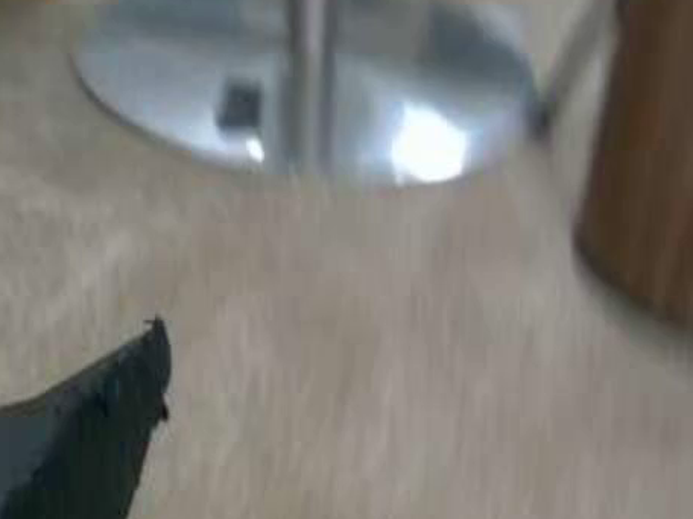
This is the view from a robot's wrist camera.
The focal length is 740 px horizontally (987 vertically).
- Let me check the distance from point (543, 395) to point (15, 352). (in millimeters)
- About 348 mm apart.
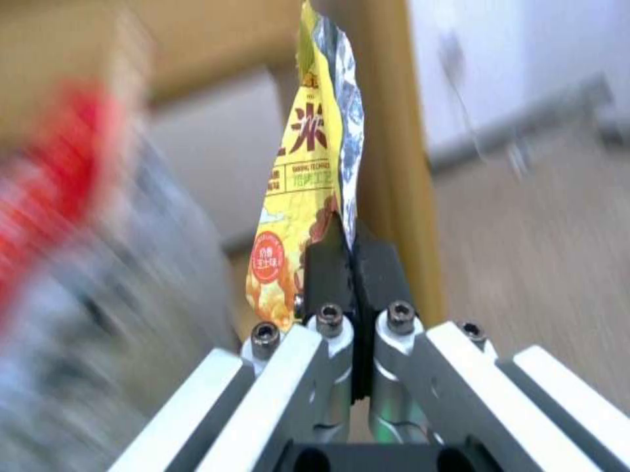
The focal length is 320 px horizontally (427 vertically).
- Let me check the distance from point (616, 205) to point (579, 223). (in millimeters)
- About 94 mm apart.
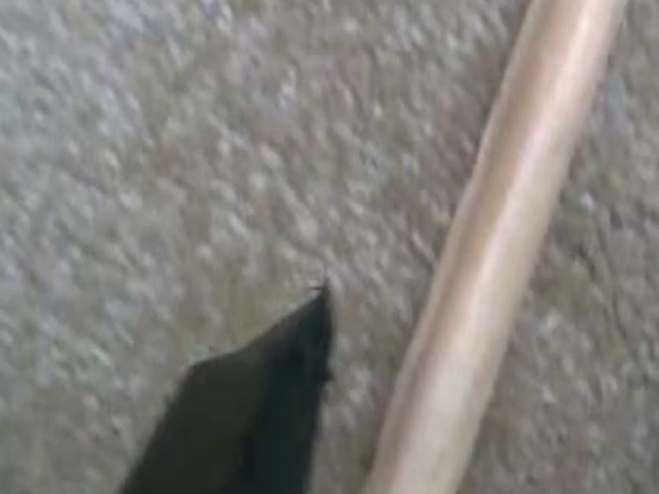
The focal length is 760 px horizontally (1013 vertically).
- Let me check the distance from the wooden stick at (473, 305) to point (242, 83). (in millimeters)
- About 61 mm apart.
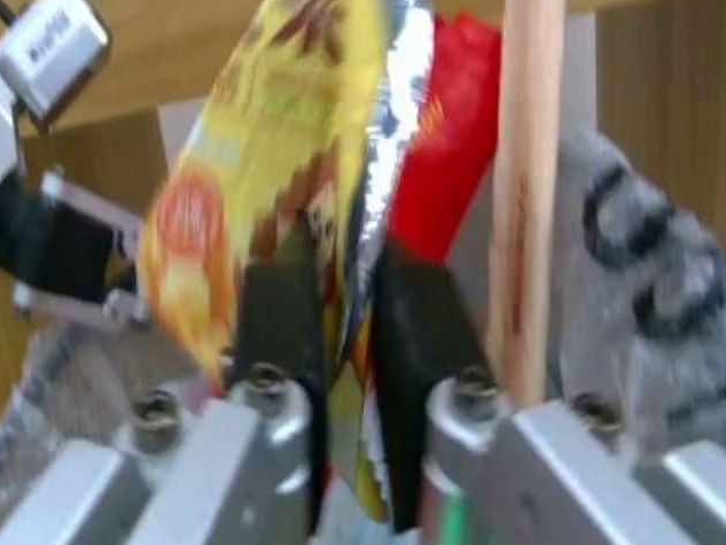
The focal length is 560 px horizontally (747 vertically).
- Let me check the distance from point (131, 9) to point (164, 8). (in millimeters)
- About 21 mm apart.
